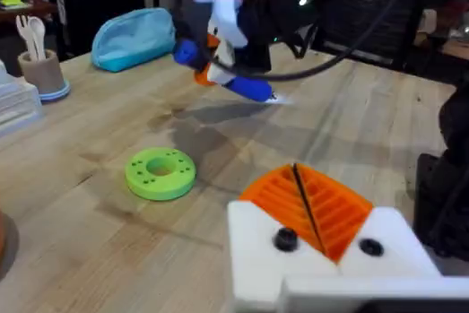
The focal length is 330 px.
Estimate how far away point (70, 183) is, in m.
0.406
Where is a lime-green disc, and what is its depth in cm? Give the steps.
Position in the image: (159, 169)
Edge pixels: (125, 174), (195, 174)
Size in the image = 195 - 125 = 70 px
Actual size ≈ 8.5 cm
Depth = focal length × actual size / size in the image = 330 × 8.5 / 70 = 40.1 cm
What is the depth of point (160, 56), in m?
0.760
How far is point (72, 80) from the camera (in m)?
0.627
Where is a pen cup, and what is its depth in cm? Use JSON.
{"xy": [41, 71], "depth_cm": 52.6}
